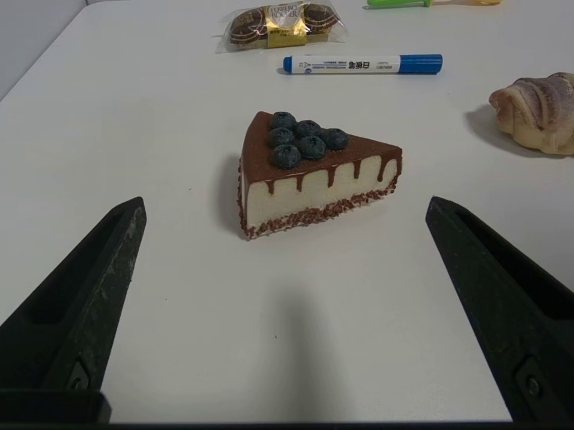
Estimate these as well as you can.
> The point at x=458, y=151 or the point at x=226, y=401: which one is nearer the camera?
The point at x=226, y=401.
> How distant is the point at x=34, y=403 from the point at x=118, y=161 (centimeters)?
31.1 cm.
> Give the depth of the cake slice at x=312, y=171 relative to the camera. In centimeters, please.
25.5 cm.
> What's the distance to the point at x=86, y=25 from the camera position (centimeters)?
55.3 cm.
